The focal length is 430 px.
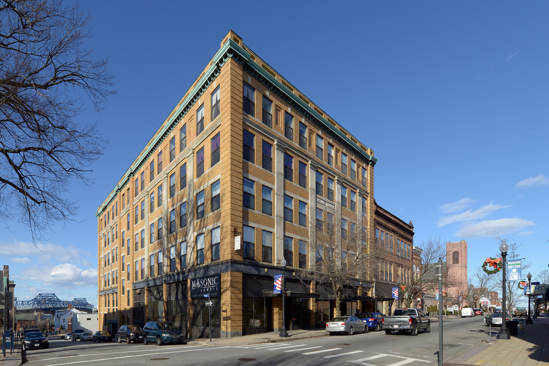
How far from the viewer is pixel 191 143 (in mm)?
37875

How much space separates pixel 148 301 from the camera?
46594 mm

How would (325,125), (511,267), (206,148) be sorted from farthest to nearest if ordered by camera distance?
1. (325,125)
2. (206,148)
3. (511,267)

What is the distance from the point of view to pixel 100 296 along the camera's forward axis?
72.9 meters

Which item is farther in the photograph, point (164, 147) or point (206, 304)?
point (164, 147)

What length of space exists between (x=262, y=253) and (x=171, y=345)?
962cm

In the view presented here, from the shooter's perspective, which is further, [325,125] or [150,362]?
[325,125]

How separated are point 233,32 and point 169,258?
21957mm

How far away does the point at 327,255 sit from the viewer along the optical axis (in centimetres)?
3597

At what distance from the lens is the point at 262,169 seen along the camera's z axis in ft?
111

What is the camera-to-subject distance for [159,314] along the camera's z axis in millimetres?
42875

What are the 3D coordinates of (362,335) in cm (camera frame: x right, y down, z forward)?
(604, 1046, 2938)

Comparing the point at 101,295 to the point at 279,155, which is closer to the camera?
the point at 279,155

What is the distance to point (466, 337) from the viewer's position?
2795 centimetres

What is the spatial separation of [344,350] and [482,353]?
6.11 m

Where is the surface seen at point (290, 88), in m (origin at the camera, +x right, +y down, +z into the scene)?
(1.45, -8.42, 38.16)

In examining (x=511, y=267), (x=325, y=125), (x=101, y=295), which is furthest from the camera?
(x=101, y=295)

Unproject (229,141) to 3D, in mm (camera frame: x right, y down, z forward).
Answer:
(-3203, -2966, 30609)

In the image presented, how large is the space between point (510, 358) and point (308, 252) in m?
21.4

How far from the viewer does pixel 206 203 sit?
3384 centimetres

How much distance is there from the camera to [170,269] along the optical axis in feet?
134

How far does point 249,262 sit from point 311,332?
7311mm

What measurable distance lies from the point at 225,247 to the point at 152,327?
704 cm
